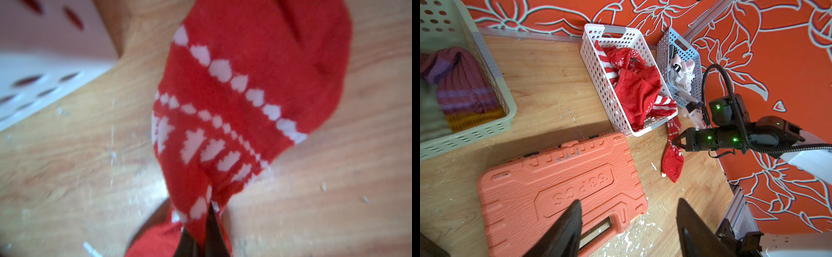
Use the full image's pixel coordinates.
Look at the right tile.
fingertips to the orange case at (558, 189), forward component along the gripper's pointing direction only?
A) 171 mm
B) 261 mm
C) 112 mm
C) 112 mm
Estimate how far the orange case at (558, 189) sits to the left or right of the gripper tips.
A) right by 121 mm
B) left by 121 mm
B) left by 121 mm
